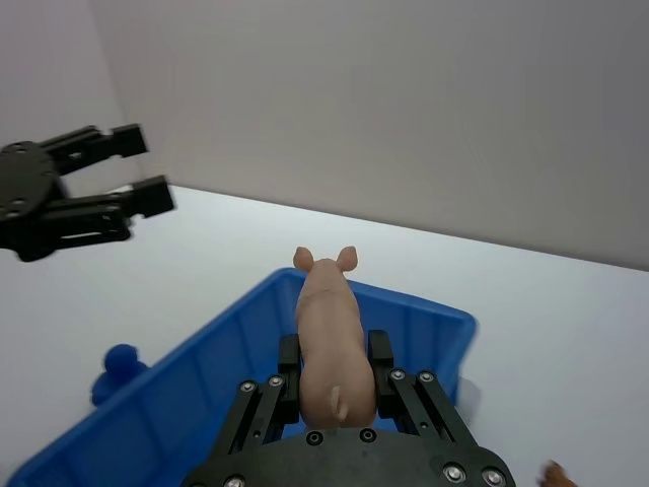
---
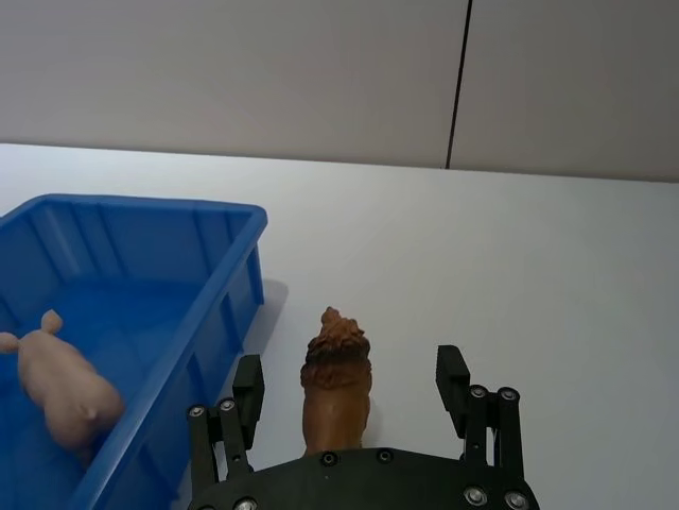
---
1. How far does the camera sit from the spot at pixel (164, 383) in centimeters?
around 17.1cm
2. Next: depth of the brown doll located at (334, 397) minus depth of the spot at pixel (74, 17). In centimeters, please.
around -30.8cm
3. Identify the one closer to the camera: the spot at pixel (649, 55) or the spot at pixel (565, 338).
the spot at pixel (565, 338)
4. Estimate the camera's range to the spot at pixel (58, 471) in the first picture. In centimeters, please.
around 22.2cm
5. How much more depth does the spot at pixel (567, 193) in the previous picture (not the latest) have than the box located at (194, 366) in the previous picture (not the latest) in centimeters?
around 15.7cm
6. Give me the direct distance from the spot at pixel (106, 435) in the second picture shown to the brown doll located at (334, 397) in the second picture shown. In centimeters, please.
around 11.7cm
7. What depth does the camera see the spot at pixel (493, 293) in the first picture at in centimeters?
around 42.3cm
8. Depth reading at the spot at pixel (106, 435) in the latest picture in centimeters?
around 20.3cm
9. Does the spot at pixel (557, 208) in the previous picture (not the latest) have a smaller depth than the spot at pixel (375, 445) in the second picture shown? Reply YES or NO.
NO
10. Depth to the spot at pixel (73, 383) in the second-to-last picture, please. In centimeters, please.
around 38.0cm
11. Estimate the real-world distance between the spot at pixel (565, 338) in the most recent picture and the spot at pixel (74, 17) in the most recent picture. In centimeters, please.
around 61.3cm
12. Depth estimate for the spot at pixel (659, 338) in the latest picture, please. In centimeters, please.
around 28.6cm
